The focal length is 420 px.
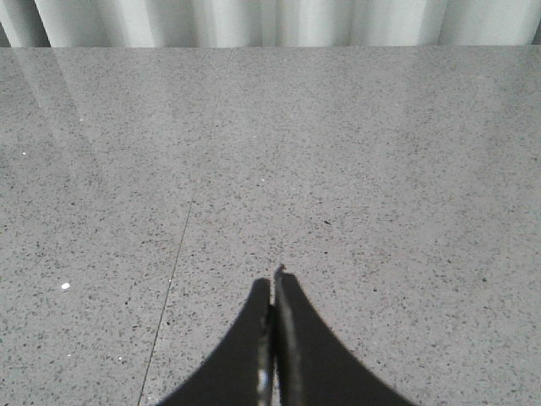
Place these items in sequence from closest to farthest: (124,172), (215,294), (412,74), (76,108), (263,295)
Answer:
1. (263,295)
2. (215,294)
3. (124,172)
4. (76,108)
5. (412,74)

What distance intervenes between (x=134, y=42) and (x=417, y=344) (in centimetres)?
57.7

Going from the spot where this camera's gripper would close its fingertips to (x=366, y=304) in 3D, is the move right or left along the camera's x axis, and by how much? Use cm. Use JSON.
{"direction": "right", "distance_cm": 6.8}

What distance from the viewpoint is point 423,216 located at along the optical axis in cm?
36.3

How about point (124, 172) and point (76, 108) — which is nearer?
point (124, 172)

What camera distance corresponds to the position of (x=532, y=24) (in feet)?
1.97

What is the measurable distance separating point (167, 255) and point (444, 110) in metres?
0.36

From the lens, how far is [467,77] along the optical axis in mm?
545

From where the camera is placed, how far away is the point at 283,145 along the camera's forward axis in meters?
0.44

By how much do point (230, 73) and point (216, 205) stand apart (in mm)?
258

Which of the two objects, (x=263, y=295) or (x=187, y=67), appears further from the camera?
(x=187, y=67)

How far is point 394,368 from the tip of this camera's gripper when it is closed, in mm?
187

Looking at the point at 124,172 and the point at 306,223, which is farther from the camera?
the point at 124,172

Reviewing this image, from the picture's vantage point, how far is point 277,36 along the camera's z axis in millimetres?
638

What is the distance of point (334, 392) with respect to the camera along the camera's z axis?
0.06 m

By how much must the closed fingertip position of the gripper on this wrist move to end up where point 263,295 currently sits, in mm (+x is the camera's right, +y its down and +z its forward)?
(-4, -7, -16)

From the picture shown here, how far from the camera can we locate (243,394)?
0.209 ft

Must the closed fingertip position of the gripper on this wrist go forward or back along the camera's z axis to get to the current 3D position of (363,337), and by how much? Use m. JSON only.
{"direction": "forward", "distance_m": 0.166}

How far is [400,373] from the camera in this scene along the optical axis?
0.870ft

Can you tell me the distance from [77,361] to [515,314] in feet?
0.98

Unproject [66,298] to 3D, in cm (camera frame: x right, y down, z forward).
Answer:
(-14.9, 7.8, 31.0)

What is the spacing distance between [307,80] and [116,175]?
276 mm

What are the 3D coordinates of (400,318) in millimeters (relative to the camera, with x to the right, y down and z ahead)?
(93, 88, 293)

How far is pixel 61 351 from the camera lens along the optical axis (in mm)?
280

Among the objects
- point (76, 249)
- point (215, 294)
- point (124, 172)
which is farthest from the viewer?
point (124, 172)

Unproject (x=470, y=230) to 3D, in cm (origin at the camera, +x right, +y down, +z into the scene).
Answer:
(17.0, 3.1, 35.1)

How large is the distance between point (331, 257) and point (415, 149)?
0.17m
